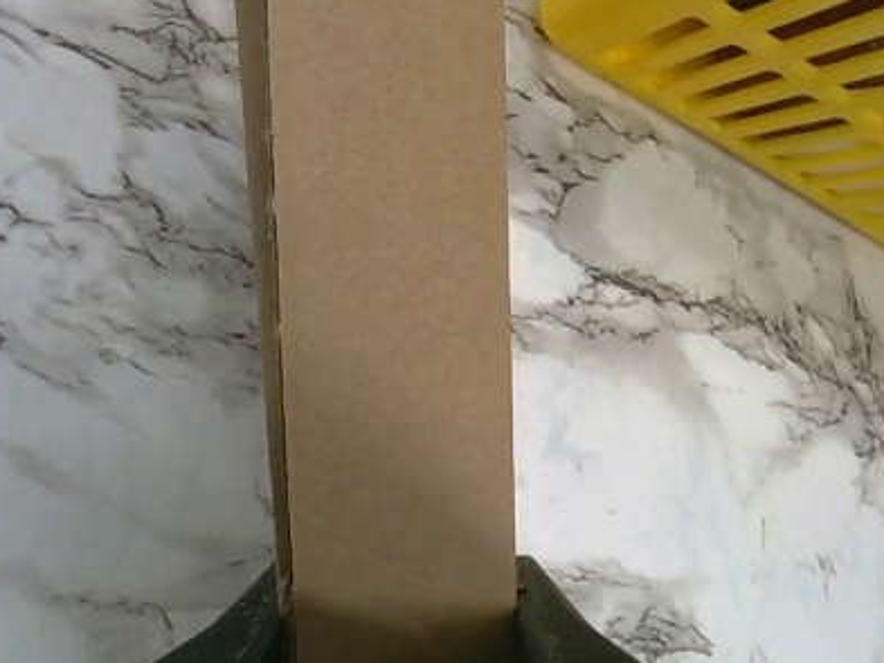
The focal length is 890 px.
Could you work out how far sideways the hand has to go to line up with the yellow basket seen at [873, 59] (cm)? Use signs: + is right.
10.9
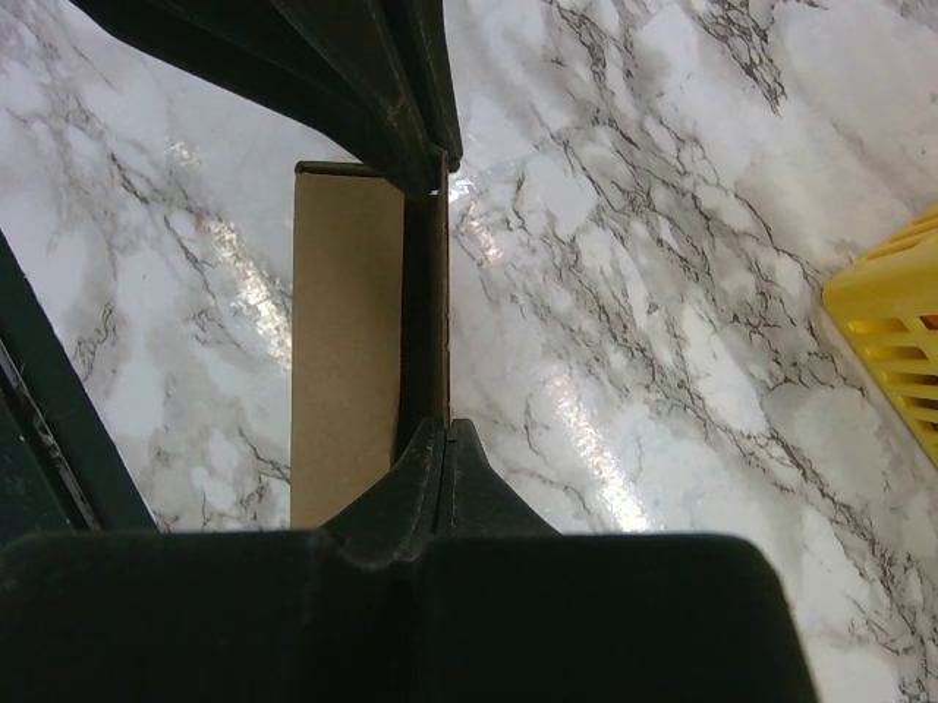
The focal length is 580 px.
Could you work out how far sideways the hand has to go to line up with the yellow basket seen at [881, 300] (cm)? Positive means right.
17.6
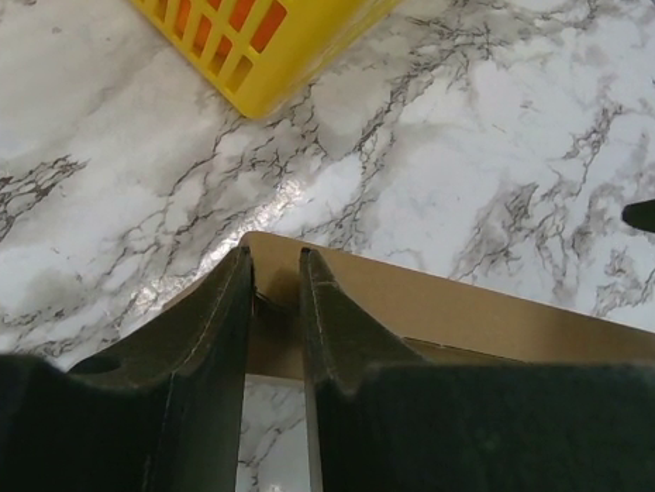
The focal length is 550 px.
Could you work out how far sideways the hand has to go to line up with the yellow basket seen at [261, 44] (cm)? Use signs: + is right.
-1.1
